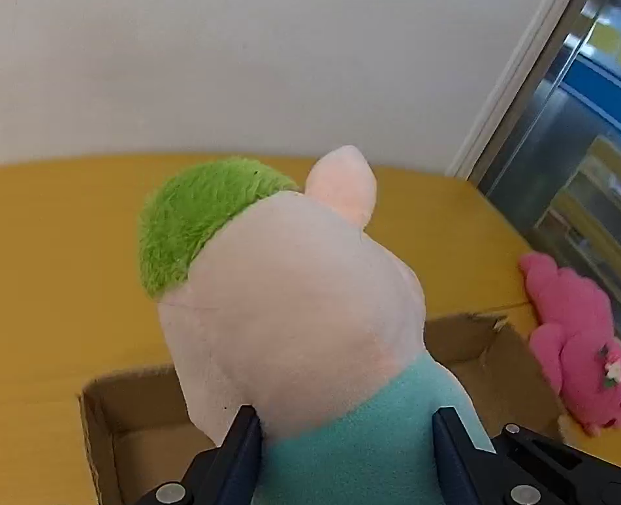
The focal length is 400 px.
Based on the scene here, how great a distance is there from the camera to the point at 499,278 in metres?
0.66

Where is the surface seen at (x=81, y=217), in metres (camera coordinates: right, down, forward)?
(-0.302, -0.055, 0.470)

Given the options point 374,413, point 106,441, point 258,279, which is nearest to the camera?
point 374,413

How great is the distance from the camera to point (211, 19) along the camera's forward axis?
52.9cm

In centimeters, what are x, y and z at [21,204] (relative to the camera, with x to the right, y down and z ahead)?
(-40.6, -8.3, 45.5)

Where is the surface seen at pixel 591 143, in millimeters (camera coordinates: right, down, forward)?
(614, -272, 715)

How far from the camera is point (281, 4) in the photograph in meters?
0.55

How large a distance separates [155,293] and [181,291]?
0.02 m

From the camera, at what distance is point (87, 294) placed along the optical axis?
1.262 ft

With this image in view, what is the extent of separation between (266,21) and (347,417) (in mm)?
624

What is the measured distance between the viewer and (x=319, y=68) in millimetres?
655

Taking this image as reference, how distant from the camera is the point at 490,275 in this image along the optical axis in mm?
651

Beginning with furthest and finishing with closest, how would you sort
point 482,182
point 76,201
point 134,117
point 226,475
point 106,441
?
point 482,182, point 134,117, point 76,201, point 106,441, point 226,475

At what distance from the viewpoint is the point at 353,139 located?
791 millimetres

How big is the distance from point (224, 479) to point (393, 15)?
2.413 feet

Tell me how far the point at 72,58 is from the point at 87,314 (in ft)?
1.31

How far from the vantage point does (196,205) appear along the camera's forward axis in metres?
0.15

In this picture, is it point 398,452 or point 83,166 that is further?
point 83,166

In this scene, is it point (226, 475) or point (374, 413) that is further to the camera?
point (374, 413)

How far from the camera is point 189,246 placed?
143mm

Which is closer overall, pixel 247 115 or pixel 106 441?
pixel 106 441

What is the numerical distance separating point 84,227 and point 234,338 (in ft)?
1.42

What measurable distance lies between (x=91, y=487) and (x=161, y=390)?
0.11m
